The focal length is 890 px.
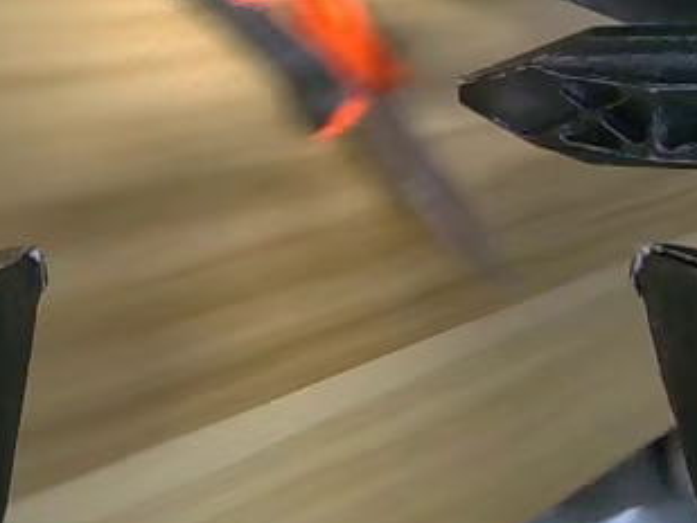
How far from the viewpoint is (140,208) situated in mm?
200

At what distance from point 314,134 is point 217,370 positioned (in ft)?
0.24

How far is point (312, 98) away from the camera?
0.23 m

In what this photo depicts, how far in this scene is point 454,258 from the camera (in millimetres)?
249

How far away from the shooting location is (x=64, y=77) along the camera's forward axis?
19.9 centimetres

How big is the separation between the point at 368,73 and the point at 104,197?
86mm

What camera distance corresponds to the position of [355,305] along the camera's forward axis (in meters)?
0.23

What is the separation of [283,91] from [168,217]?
0.05 metres

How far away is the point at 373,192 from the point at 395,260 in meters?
0.02

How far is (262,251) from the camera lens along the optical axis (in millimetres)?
216

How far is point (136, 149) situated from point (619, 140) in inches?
4.23

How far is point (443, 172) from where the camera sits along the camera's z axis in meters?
0.26

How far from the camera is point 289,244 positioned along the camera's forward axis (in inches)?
8.69

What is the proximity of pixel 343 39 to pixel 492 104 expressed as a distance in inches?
2.08

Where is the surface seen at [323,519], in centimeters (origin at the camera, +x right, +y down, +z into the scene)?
(-0.6, 5.6, 19.7)

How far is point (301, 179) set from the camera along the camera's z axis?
23.0 cm

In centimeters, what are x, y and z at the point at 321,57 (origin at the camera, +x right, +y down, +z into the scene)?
(-0.7, -5.4, 23.3)

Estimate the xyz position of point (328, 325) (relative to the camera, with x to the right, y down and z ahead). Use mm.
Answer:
(-5, 15, 218)
